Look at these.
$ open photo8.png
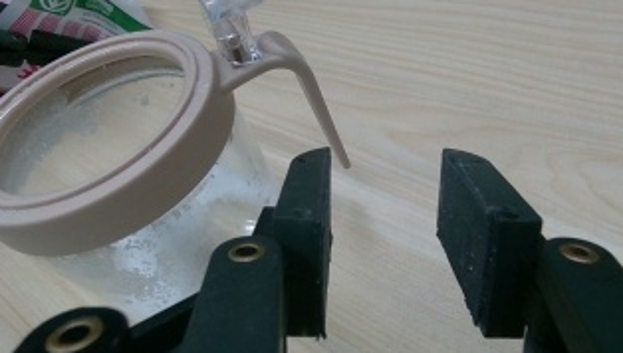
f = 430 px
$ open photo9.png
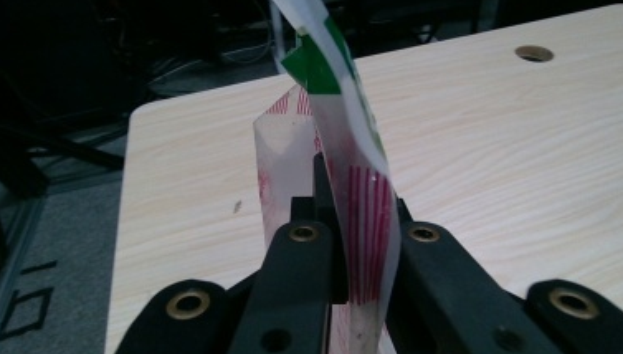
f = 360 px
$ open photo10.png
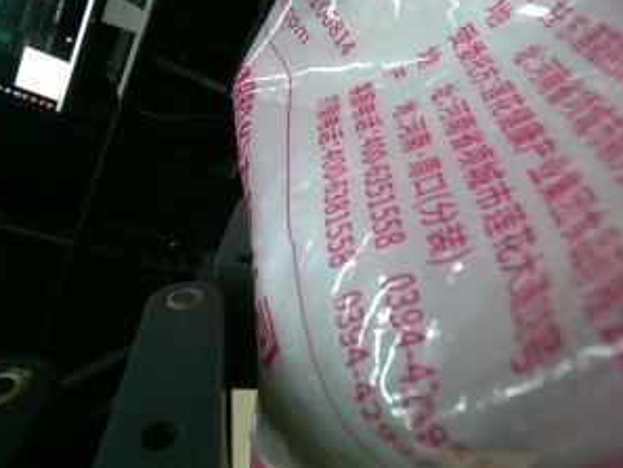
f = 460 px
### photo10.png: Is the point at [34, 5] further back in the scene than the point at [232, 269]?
yep

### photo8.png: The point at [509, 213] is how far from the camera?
around 2.9 inches

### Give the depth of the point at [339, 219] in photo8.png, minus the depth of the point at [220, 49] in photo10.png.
-55.4 inches

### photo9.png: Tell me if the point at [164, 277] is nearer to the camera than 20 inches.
yep

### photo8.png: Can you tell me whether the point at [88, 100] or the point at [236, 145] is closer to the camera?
the point at [236, 145]

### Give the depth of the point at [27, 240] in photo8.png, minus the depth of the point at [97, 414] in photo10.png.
1.7 inches

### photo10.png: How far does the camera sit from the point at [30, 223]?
around 70.7 inches

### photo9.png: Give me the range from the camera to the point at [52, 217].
around 47.2 inches

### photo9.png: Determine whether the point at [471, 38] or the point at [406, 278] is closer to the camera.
the point at [406, 278]

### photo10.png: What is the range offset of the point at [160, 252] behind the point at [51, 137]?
around 10.2 inches

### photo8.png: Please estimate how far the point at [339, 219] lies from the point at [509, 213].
around 5.0 inches

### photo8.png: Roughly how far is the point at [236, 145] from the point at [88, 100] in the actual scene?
around 2.6 inches

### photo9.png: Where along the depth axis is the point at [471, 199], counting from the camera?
around 12.8 inches

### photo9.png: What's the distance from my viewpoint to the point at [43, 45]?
around 45.4 inches

